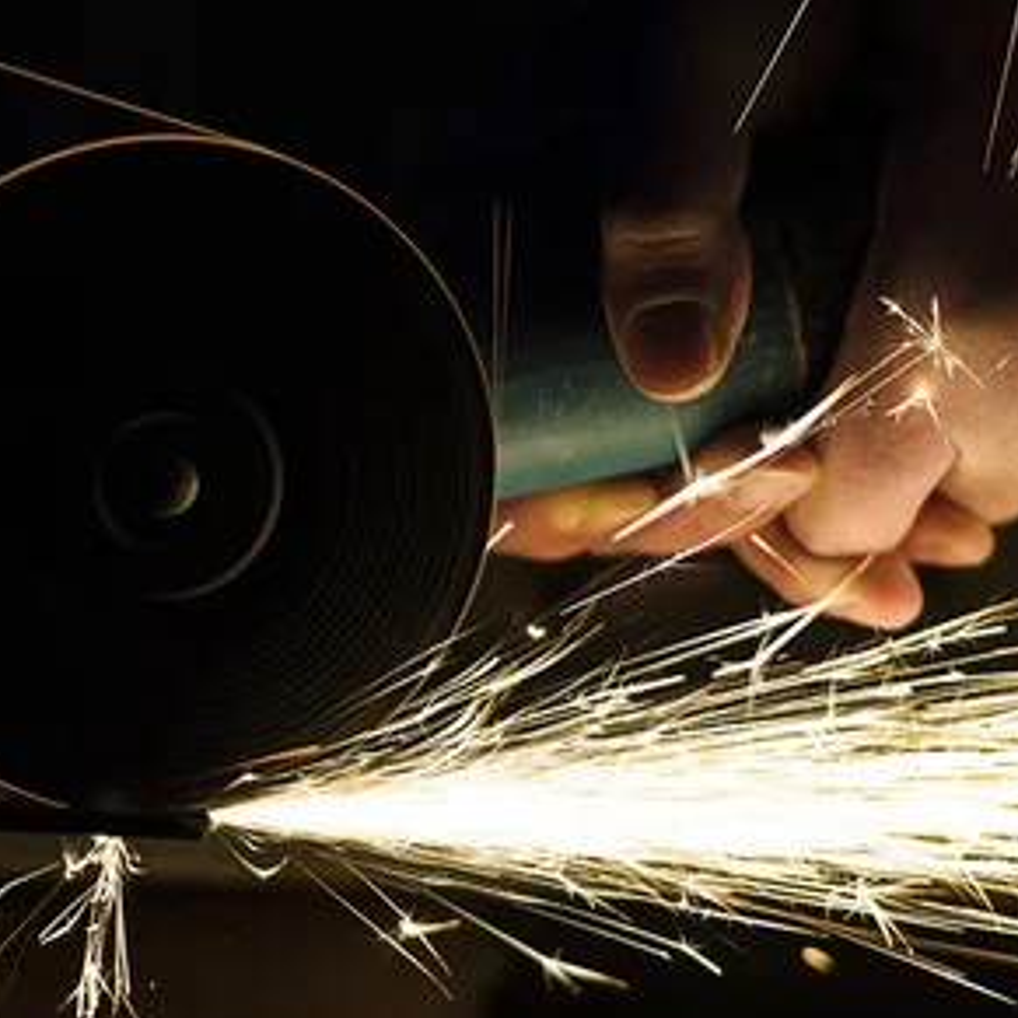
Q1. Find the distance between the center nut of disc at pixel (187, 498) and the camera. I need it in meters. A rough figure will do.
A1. It's about 0.31 meters away.

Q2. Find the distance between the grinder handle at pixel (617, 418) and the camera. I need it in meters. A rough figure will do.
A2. It's about 0.37 meters away.

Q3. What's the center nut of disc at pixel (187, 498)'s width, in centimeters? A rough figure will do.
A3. Approximately 4 centimeters.

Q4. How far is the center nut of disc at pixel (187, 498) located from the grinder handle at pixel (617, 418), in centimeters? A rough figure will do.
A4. Approximately 11 centimeters.

